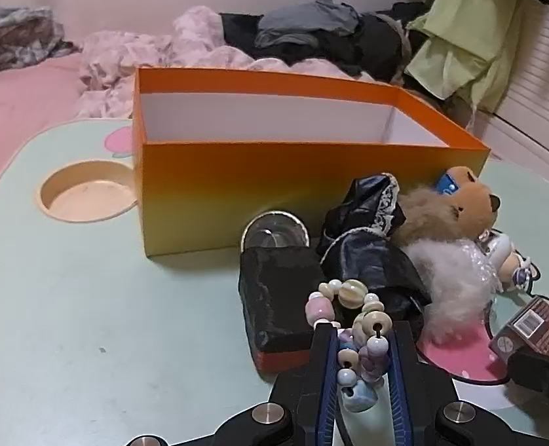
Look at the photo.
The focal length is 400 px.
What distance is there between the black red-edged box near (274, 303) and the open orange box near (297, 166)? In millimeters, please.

Around 78 mm.

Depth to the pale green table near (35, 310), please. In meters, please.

That's 0.170 m.

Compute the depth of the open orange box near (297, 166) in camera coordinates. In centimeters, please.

Approximately 20.9 cm.

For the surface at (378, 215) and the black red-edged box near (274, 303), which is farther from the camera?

It would be the surface at (378, 215).

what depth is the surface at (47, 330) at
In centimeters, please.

I'd estimate 16.3 cm.

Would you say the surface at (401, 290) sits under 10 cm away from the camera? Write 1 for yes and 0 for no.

0

